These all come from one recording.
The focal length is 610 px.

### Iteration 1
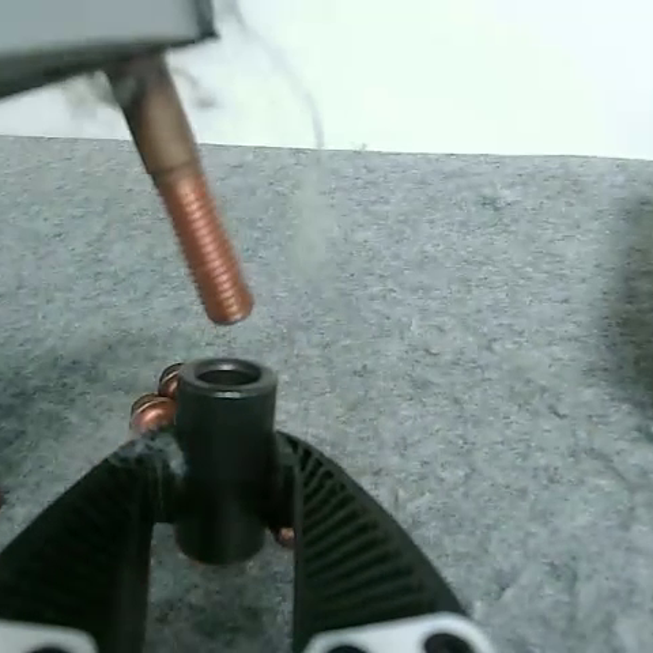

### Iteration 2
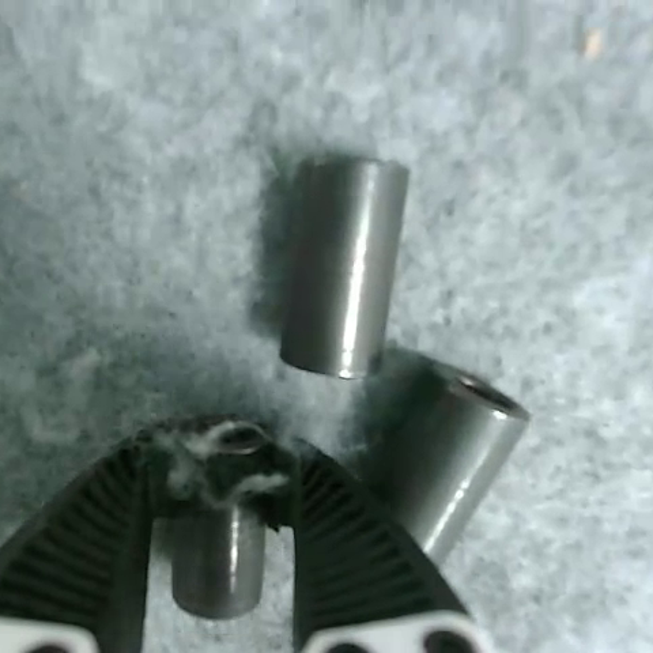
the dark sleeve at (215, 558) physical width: 1.7 cm
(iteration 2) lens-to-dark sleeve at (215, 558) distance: 10.7 cm
